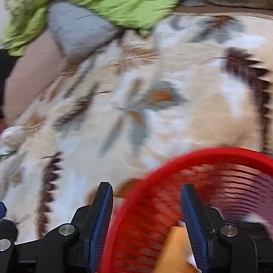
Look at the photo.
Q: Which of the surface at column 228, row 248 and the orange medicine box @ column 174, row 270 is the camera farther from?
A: orange medicine box @ column 174, row 270
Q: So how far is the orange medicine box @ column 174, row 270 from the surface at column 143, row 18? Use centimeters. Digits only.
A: 61.6
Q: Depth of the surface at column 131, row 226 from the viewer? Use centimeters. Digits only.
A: 23.5
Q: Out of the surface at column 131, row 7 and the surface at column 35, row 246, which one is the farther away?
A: surface at column 131, row 7
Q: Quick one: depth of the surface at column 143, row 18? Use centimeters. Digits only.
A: 57.2
